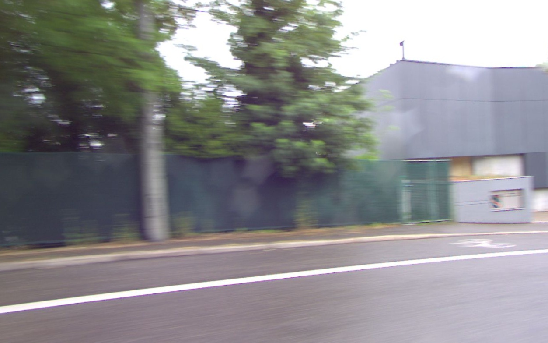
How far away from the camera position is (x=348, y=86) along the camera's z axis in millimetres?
11516

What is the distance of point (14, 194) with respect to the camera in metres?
7.88

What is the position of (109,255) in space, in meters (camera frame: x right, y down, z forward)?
(-2.79, 1.36, 7.16)

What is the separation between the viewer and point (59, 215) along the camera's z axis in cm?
827

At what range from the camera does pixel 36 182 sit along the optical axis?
813cm

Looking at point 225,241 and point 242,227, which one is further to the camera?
point 242,227

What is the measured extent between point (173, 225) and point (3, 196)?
3228 millimetres

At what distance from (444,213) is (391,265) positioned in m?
6.63

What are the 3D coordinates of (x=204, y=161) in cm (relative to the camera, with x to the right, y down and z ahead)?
(-158, -22, 980)

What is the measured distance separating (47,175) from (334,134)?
6589mm

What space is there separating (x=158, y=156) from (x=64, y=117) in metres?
3.75

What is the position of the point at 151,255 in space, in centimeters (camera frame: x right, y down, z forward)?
(-214, 141, 745)

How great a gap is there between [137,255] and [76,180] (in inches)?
90.3

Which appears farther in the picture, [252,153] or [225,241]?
[252,153]

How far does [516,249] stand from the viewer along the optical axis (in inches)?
342

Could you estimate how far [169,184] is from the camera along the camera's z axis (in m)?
9.42

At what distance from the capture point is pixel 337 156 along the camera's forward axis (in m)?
11.3

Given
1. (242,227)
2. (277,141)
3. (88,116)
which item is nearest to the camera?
(277,141)

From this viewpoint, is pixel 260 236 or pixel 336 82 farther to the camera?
pixel 336 82

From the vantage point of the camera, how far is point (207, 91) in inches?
412

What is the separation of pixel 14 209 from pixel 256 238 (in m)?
4.60

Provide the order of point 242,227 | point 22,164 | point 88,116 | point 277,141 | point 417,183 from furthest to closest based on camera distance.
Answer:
point 417,183, point 88,116, point 242,227, point 277,141, point 22,164

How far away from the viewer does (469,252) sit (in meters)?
8.28
